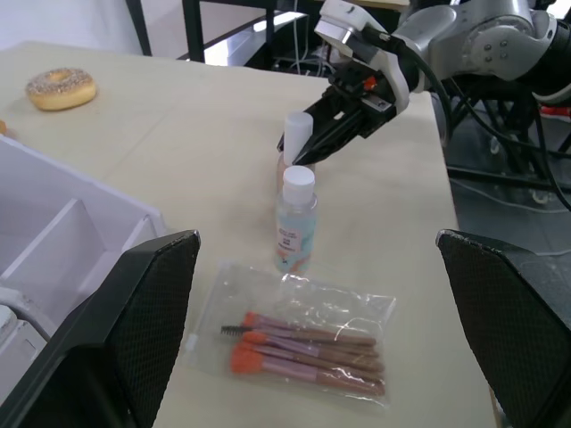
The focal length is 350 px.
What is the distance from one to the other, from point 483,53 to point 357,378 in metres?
0.282

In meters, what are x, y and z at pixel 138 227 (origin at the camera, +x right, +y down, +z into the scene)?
(-0.104, 0.014, 0.254)

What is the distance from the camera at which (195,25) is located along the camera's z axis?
1.140 meters

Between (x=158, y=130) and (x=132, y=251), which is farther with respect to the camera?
(x=158, y=130)

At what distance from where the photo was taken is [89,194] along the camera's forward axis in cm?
25.4

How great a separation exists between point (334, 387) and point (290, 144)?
19.5cm

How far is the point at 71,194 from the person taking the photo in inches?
10.03

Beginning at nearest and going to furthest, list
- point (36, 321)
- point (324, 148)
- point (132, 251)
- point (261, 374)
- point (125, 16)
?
point (132, 251), point (36, 321), point (261, 374), point (324, 148), point (125, 16)

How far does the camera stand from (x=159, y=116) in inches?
20.14

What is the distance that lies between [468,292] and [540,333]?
23 millimetres

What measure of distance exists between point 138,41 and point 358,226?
3.716 ft

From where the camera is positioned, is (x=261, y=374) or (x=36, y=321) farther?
(x=261, y=374)

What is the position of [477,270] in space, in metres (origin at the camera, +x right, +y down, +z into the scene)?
(0.045, 0.015, 0.080)

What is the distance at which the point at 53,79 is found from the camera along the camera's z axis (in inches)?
19.91

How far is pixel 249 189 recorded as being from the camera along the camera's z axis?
15.49 inches

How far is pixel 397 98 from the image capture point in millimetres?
300

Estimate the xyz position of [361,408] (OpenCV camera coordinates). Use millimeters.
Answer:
(53, 133, 228)

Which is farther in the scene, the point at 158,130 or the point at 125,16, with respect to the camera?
the point at 125,16

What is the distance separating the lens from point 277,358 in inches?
9.81

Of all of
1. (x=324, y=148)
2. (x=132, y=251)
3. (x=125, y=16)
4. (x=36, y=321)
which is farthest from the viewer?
(x=125, y=16)

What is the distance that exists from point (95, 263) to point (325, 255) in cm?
19.7

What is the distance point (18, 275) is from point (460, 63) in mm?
375

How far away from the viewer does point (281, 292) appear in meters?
0.294
